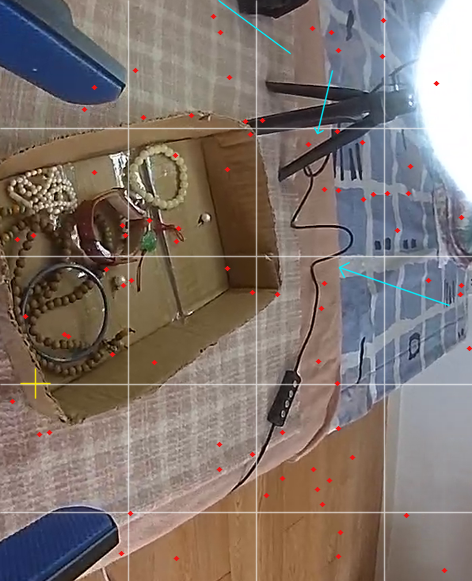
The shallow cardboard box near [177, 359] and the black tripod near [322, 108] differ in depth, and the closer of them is the shallow cardboard box.
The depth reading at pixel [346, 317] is 754 mm.
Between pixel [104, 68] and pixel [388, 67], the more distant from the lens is pixel [388, 67].
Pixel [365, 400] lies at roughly 821 mm from the camera.
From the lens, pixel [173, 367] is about 357 mm away.
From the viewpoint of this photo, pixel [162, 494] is 419 mm away.
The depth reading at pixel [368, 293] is 821 mm.
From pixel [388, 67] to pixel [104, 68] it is 973 mm.
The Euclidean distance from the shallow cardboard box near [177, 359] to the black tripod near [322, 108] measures 277 mm.
